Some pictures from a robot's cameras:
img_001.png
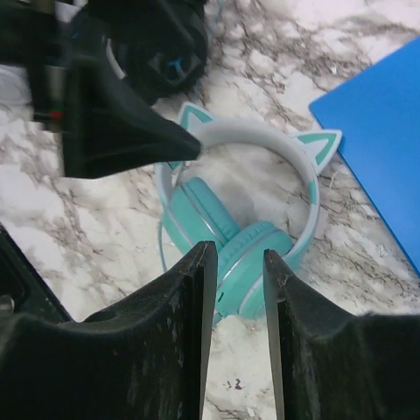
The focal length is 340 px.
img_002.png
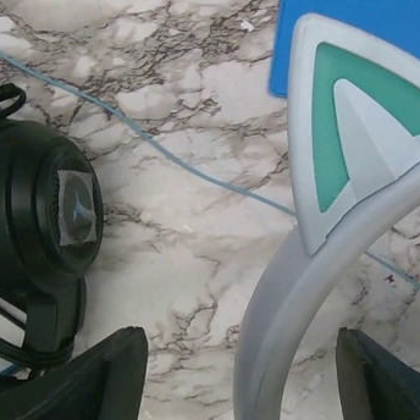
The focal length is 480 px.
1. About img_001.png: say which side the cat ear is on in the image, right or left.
right
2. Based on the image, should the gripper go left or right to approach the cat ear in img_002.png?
right
